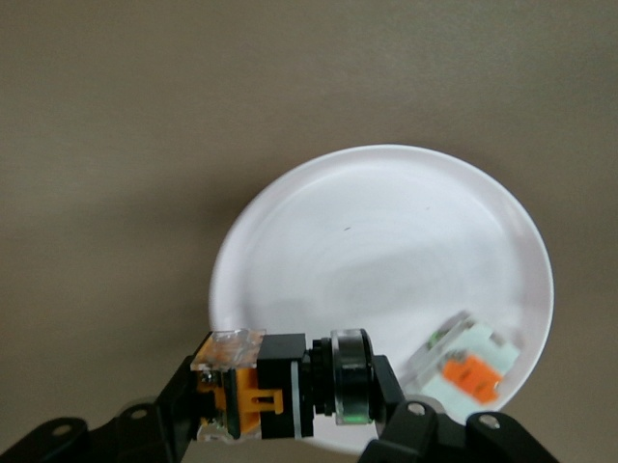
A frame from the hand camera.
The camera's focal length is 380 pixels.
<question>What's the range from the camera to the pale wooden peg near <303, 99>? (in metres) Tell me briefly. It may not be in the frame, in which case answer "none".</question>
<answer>none</answer>
<question>How far away from the viewer does the spot at pixel <283, 201> sit? (in metres) Tell me briefly.</question>
<answer>Its depth is about 0.201 m.</answer>
<question>Distance of the spot at pixel <254, 119> from camera < 0.3 m?</question>
<answer>Yes.</answer>
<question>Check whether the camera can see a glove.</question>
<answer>No.</answer>
<question>Would you say the orange switch near <279, 386> sits under 0.2 m away from the camera? It may not be in the frame, in which case answer "none".</question>
<answer>Yes.</answer>
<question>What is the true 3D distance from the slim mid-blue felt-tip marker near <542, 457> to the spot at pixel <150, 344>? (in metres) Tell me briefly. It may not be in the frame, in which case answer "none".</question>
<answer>none</answer>
